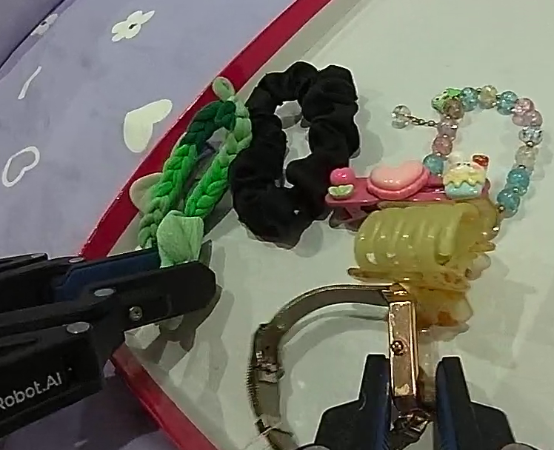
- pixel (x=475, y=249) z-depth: 12 cm
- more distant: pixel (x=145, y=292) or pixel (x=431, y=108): pixel (x=431, y=108)
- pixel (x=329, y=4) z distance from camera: 25 cm
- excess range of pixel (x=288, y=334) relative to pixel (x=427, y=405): 5 cm
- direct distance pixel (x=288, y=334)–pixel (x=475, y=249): 7 cm
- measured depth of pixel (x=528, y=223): 13 cm
